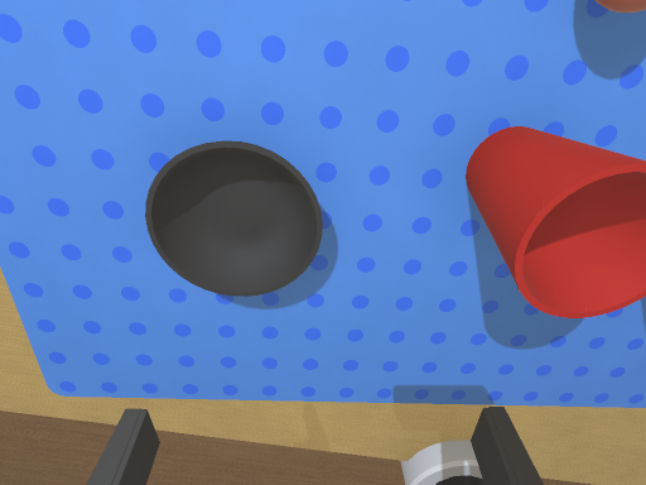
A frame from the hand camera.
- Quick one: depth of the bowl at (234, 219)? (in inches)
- Approximately 9.3 inches
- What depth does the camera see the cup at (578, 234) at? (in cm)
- Approximately 20.1 centimetres
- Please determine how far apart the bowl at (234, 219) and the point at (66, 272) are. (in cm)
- Approximately 11.6 centimetres
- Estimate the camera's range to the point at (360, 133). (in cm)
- Approximately 21.7 centimetres
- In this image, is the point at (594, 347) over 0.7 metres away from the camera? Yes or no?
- No
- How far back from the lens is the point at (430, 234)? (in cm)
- Approximately 25.1 centimetres
